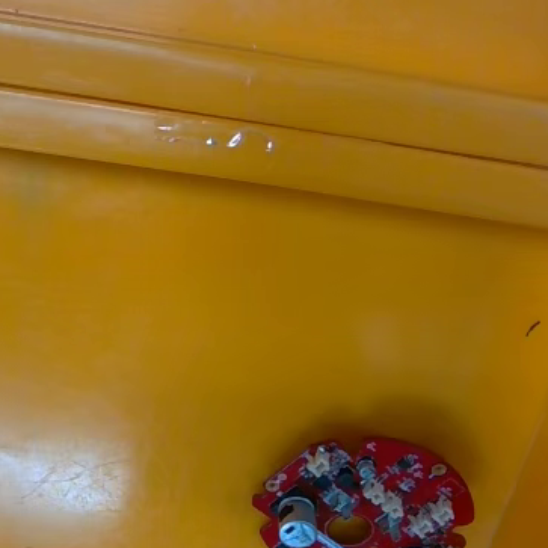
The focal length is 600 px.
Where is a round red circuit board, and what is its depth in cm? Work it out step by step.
Pixel: (397, 495)
Edge pixels: (258, 509), (473, 509)
Span in the image = 473 - 258 = 215 px
True span ~ 9.1 cm
Distance from the camera = focal length * true span / span in the image = 600 * 9.1 / 215 = 25.4 cm
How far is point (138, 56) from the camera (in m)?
0.147
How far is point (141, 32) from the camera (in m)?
0.204
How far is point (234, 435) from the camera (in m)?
0.258
